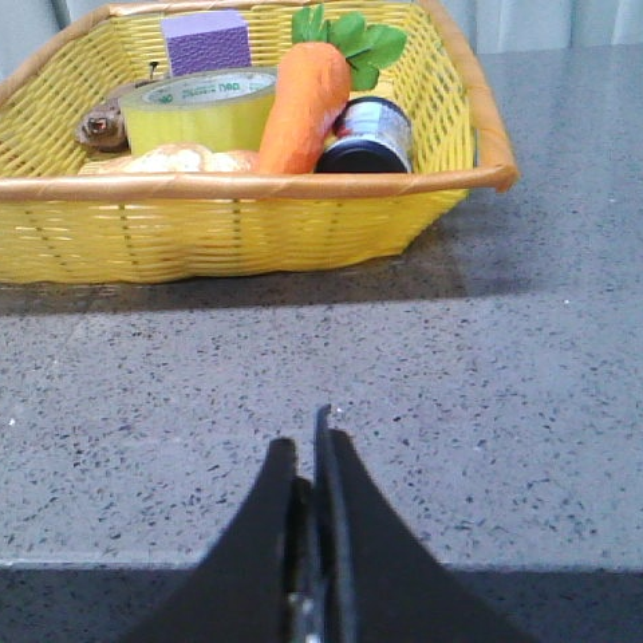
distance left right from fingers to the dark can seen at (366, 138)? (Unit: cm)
right: 2.7 cm
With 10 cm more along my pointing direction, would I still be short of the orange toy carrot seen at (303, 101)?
yes
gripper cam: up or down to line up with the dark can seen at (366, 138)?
up
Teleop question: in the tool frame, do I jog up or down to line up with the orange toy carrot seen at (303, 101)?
up
